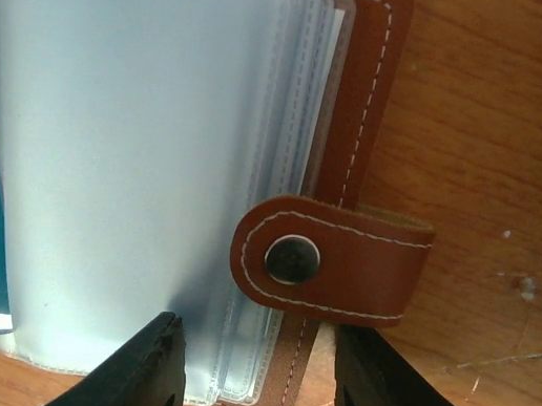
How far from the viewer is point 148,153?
0.084 meters

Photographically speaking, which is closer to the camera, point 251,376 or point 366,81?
point 366,81

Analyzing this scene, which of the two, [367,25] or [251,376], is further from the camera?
[251,376]

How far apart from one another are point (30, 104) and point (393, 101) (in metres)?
0.075

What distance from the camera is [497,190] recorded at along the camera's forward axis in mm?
84

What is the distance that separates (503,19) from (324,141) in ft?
0.129

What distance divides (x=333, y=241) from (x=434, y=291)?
0.032 metres

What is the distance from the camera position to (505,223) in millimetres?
86

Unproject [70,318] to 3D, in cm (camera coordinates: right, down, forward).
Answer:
(-4.9, 2.8, 10.0)

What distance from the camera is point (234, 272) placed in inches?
3.04

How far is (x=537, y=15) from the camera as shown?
0.243 feet

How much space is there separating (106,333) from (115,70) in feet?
0.205

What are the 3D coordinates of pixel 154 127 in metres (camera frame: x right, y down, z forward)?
(-0.024, -0.015, 0.082)

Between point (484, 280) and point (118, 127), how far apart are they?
0.276ft

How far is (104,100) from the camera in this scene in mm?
82

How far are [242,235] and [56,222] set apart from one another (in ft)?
0.153

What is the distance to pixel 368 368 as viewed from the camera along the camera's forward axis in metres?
0.070

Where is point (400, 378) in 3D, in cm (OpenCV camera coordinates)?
(2.0, 2.7, 6.4)

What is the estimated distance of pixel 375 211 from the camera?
0.088m

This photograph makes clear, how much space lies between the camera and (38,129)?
0.279 ft

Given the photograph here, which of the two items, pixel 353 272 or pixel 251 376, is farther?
pixel 251 376
